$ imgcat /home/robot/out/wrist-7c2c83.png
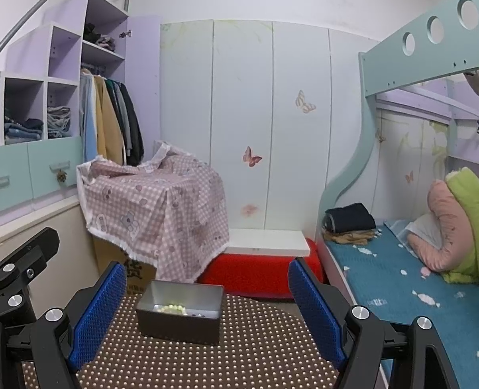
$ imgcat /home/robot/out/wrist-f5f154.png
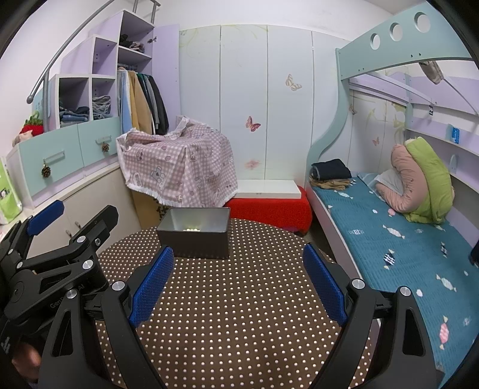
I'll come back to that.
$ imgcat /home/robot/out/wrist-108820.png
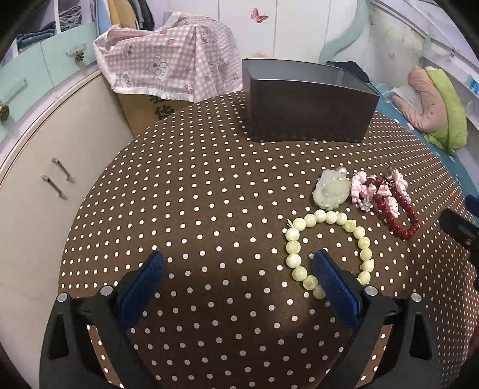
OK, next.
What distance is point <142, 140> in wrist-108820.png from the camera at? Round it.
Roughly 0.2 meters from the viewpoint.
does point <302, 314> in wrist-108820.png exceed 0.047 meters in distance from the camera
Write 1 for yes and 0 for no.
1
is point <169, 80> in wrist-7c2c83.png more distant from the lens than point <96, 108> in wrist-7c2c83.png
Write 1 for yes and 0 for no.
1
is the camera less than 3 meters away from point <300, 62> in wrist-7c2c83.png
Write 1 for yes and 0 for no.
1
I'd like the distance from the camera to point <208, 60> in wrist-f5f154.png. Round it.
Maybe 1.3 meters.
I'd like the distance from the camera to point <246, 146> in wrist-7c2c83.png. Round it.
It's 1.6 meters away.
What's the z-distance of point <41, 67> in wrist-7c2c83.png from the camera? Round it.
0.7 meters.
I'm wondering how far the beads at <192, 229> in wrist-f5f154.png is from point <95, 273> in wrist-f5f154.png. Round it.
The distance is about 0.3 meters.
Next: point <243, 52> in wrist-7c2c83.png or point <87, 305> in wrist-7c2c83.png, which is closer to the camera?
Point <87, 305> in wrist-7c2c83.png is the nearer one.
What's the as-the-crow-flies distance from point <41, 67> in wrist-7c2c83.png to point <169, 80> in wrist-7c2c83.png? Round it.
I get 0.9 meters.
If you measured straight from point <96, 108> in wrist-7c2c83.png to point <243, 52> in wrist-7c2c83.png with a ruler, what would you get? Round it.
1.0 meters
